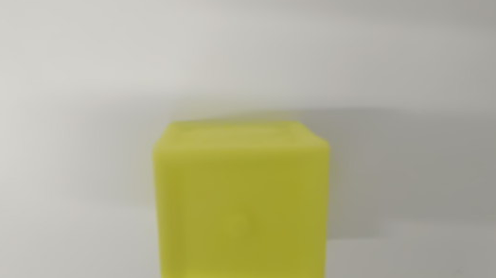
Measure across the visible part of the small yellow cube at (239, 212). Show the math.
Real size ≈ 5.5 cm
Opposite edges: (158, 214), (325, 211)
Size in the image = √((325 − 158)² + (214 − 211)²) = 167 px
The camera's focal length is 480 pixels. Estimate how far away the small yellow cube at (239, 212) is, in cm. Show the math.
Distance from the camera = focal length × real size ÷ size in the image = 480 × 5.5 ÷ 167 = 15.8 cm
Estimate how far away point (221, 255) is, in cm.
15.9
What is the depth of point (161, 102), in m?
0.20
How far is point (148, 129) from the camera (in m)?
0.20
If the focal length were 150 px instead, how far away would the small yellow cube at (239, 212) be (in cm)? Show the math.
Distance from the camera = focal length × real size ÷ size in the image = 150 × 5.5 ÷ 167 = 4.9 cm
